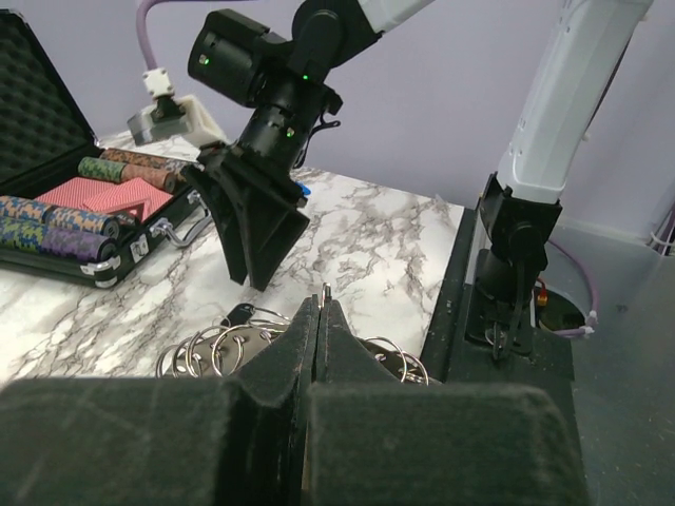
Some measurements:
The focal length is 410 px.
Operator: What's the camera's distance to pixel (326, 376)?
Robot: 8.0 centimeters
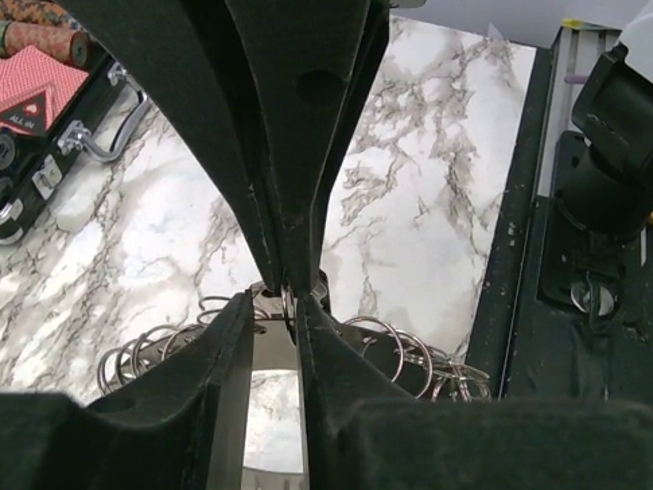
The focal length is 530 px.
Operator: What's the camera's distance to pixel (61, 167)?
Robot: 41.7 centimeters
